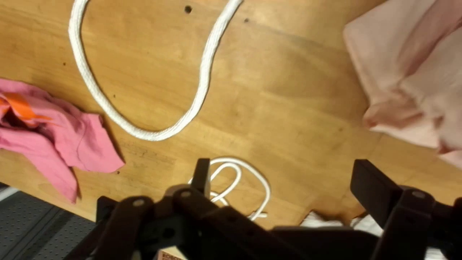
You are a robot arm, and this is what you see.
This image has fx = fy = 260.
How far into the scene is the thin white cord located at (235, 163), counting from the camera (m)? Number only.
0.412
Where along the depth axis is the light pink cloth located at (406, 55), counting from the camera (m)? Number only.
0.295
